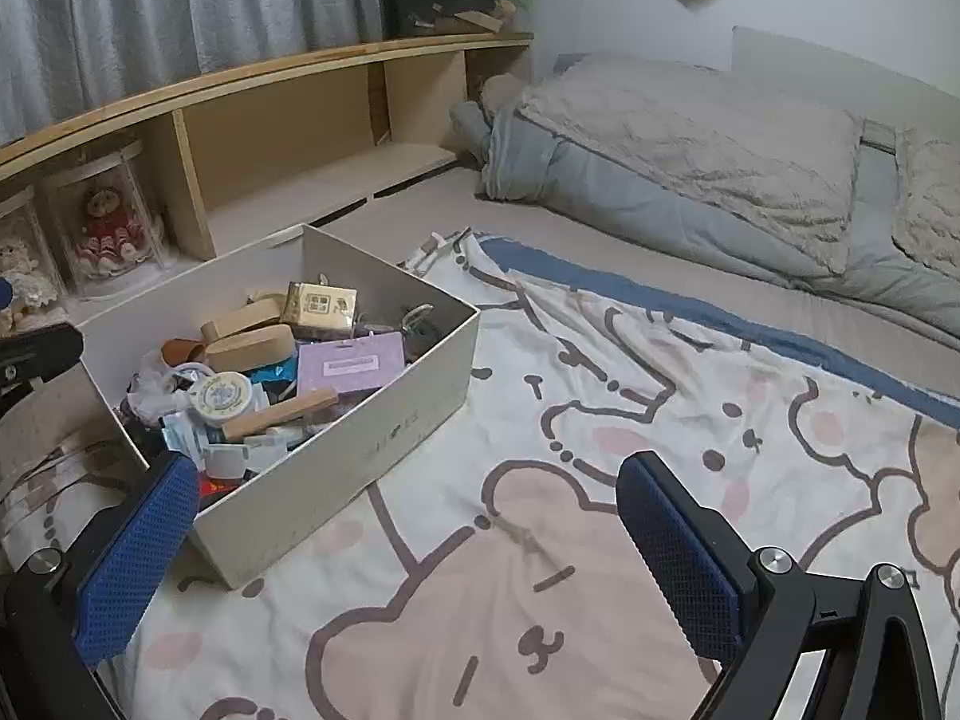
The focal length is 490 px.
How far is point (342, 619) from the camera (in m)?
0.299
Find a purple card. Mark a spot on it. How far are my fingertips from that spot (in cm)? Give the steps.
Where the fingertips would meet: at (414, 449), depth ≈ 12.9 cm
Purple card: at (364, 363), depth ≈ 42.3 cm
Ahead = object depth - fingertip depth = 42.3 - 12.9 = 29.4 cm
Right of the fingertips ≈ -4.1 cm
Down from the fingertips ≈ 0.7 cm
Distance = √(ahead² + right² + down²) = √(29.4² + (-4.1)² + 0.7²) = 29.7 cm
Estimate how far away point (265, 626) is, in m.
0.289
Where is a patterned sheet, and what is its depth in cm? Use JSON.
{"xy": [475, 634], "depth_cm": 28.6}
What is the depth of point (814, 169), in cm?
63.3
